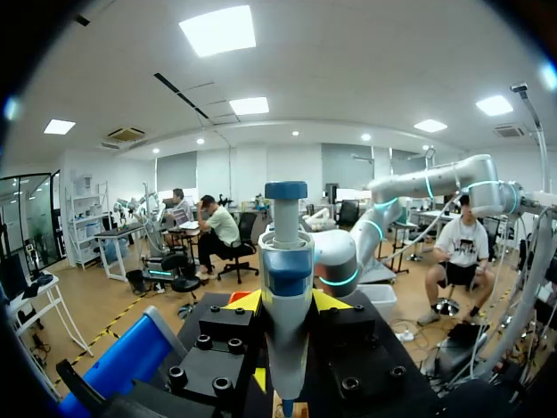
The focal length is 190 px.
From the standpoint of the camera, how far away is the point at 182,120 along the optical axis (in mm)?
2981

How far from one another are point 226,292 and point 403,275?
7.879 ft

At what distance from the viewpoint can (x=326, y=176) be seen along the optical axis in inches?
210.72

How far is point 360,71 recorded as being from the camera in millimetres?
1695

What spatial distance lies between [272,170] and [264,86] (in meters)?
3.089

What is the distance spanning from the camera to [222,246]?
237.6cm

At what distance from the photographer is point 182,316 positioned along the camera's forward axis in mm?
1523

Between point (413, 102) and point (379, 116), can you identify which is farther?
point (379, 116)

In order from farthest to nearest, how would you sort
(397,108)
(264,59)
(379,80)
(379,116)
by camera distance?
(379,116) → (397,108) → (379,80) → (264,59)

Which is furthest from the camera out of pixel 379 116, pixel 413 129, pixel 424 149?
pixel 424 149

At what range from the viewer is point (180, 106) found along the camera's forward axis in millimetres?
2380

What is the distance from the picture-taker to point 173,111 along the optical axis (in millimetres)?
2496

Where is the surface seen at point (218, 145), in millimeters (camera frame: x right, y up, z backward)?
(-1694, 1807, -4984)

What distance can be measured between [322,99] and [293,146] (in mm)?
2584

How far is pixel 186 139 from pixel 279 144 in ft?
8.361

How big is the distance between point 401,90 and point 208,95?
109.21 inches

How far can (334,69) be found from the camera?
1755 mm

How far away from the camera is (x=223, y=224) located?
235.4cm

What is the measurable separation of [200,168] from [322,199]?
3.721 metres

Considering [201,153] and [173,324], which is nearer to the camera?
[173,324]

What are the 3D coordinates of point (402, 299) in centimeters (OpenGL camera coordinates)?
(139.0, -99.5, -161.4)

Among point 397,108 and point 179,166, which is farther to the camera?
point 179,166

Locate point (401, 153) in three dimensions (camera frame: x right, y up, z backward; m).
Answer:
(4.100, 1.931, -5.208)
